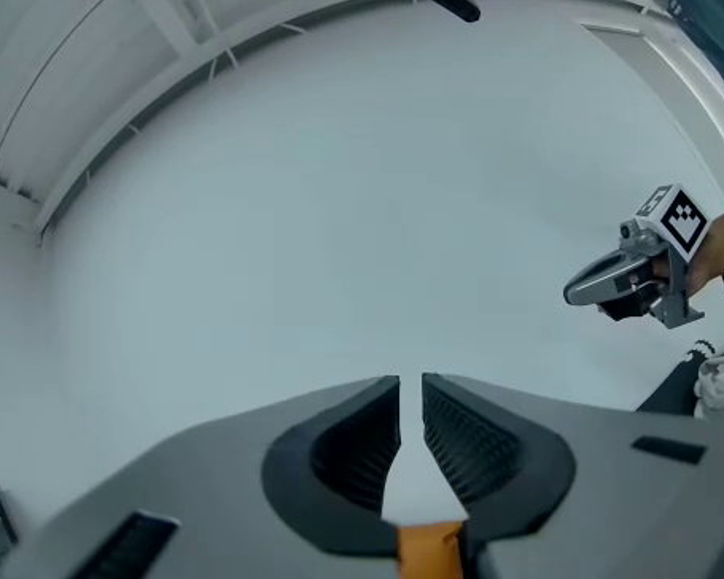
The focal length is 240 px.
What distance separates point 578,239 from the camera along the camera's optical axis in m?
0.571

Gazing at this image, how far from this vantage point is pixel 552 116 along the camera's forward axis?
1.942 ft

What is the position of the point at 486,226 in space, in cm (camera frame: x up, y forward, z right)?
(18.2, 63.5, 36.8)

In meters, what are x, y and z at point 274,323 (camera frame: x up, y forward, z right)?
(-0.107, 0.739, -0.268)

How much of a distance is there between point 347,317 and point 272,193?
488 millimetres

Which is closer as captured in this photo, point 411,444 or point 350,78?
point 411,444

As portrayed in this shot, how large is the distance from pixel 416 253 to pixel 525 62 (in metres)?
1.034

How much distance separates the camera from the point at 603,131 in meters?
0.540

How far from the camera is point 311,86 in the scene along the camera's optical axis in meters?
0.777

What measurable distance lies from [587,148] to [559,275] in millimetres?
547

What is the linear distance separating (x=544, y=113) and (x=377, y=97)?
2.171 ft

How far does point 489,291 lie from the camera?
621 mm

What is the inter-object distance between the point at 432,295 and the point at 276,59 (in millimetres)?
1272

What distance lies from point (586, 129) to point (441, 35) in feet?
2.552

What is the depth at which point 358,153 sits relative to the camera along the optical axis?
723 mm

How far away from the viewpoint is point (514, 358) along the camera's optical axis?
0.592m

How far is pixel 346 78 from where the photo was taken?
752 mm

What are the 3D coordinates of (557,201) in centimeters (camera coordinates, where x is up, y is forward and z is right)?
(27.4, 58.8, 63.3)

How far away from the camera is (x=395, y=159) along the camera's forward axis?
69.9 cm

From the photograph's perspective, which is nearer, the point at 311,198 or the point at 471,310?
the point at 471,310

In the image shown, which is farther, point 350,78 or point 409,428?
point 350,78
